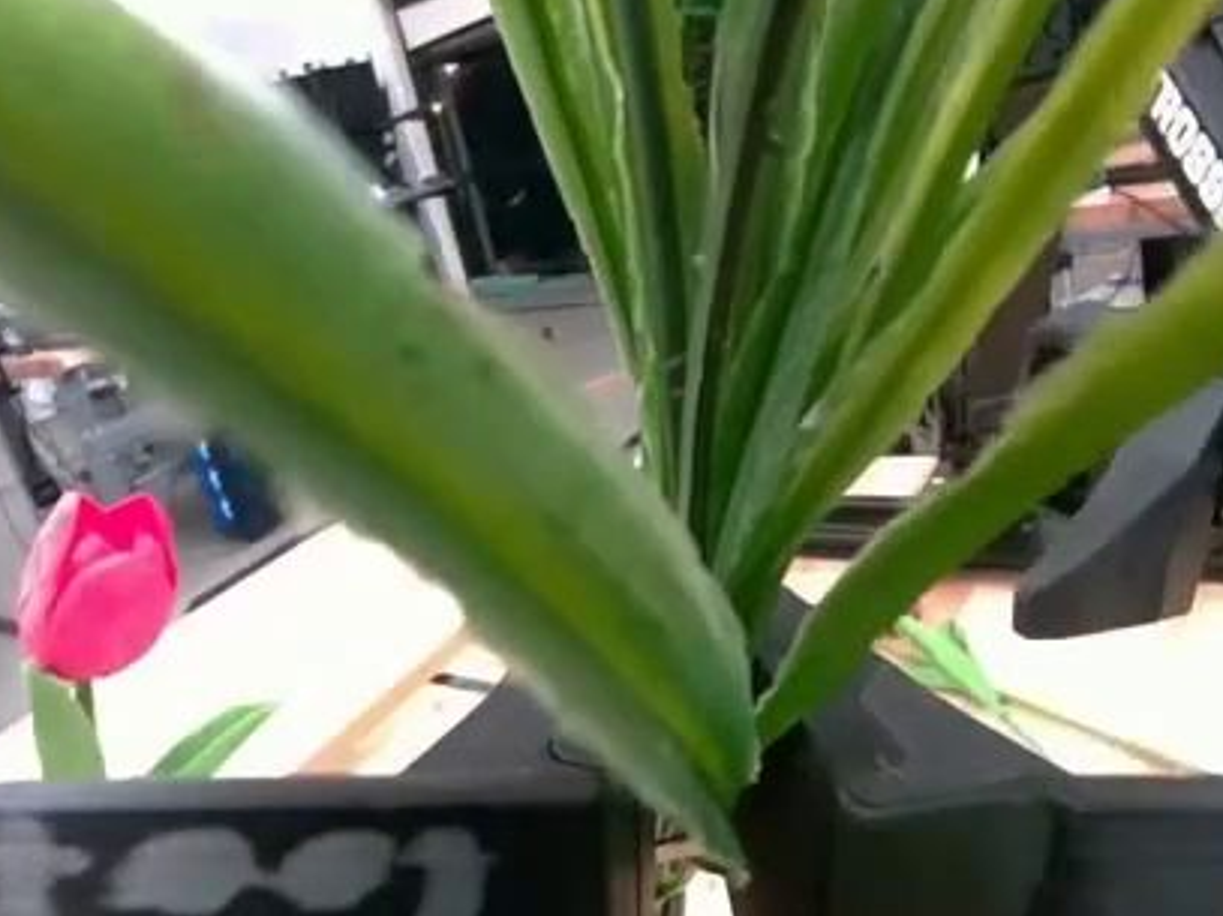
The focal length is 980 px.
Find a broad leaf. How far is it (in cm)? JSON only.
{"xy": [148, 196], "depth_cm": 4.6}
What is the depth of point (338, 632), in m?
0.510
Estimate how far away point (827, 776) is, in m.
0.060
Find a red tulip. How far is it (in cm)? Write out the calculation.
Location: (100, 563)
Opposite edges: (99, 509), (99, 677)
Span in the image = 677 − 509 = 168 px
Actual span ≈ 4.3 cm
Depth = focal length × actual span ÷ span in the image = 980 × 4.3 ÷ 168 = 25.1 cm
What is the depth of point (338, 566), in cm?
59.4
